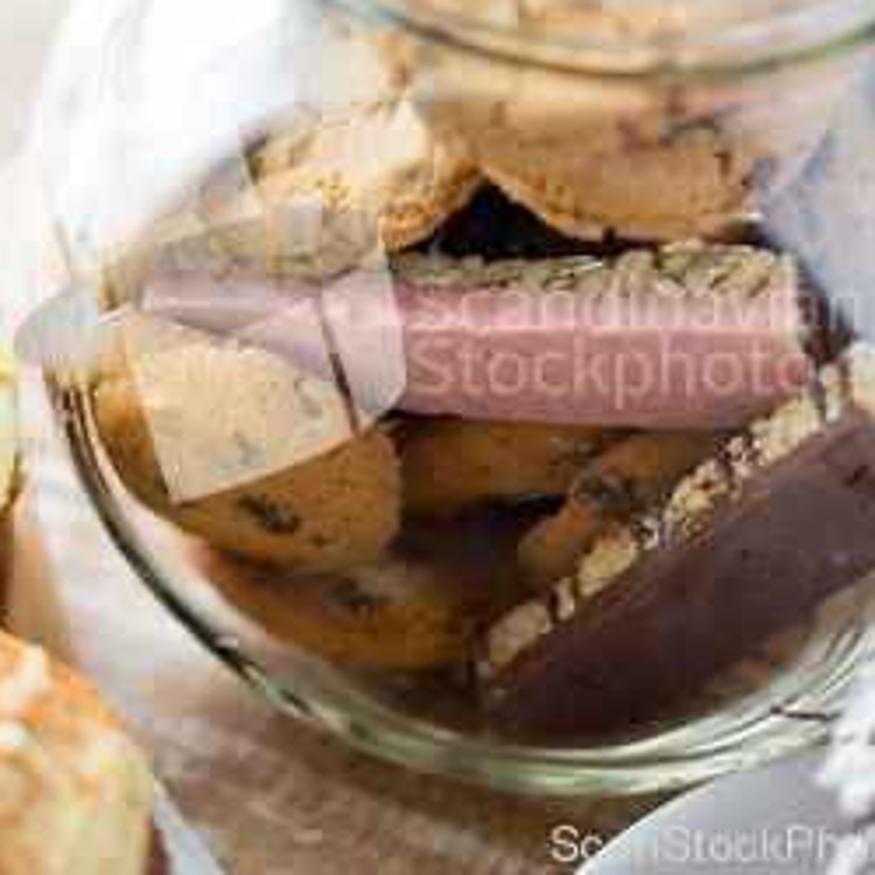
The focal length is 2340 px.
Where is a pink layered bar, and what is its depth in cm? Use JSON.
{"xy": [530, 334], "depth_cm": 33.8}
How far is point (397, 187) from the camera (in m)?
0.338
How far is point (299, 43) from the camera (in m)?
0.351
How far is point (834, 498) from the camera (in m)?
0.347
